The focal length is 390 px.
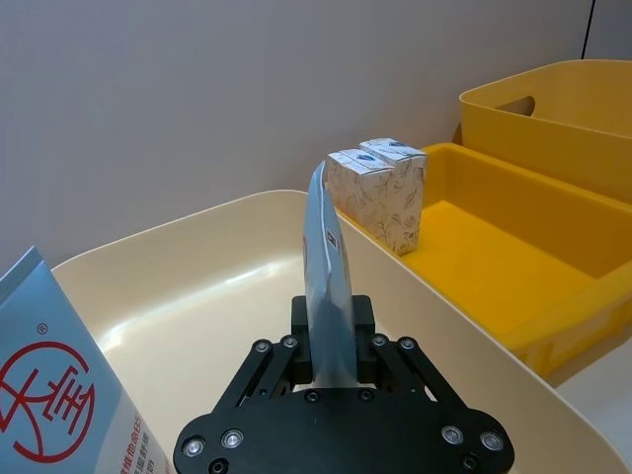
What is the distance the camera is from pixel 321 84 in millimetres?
356

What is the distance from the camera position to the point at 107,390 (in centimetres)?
14.9

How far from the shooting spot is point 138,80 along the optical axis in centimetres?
29.3

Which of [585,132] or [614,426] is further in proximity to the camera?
[585,132]

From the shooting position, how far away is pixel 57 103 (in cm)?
27.7

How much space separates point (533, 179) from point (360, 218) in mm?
156

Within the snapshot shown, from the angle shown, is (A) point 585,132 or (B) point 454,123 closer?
(A) point 585,132

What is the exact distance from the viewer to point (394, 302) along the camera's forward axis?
0.272 m

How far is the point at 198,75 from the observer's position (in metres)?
0.309

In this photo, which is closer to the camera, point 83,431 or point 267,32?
point 83,431

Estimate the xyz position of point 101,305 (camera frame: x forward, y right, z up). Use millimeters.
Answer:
(337, -187, -59)

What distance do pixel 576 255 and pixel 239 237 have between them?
0.300 m

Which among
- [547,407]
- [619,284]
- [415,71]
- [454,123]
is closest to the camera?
[547,407]

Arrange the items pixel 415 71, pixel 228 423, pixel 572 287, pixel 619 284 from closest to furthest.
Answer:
pixel 228 423
pixel 619 284
pixel 572 287
pixel 415 71

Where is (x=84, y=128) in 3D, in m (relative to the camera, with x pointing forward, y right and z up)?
(0.291, -0.174, 0.083)

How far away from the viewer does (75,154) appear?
296mm

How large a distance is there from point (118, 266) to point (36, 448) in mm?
243

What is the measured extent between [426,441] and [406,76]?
0.363m

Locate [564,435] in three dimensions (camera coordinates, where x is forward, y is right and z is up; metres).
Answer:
(0.163, 0.106, -0.084)

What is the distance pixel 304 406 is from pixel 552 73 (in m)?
0.513

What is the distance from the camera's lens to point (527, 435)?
0.184 metres

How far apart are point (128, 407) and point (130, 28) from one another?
257mm

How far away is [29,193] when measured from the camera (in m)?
0.293
